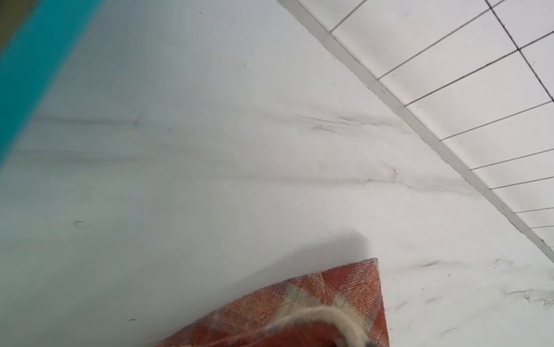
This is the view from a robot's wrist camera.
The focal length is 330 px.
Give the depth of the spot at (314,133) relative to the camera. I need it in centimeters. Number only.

31.1

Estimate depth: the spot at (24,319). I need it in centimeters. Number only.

20.1

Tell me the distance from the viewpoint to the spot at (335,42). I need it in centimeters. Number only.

34.9

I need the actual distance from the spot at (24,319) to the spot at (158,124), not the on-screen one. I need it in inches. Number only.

4.8

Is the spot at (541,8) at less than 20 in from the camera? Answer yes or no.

Yes.

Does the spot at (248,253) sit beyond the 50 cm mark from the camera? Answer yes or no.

No.

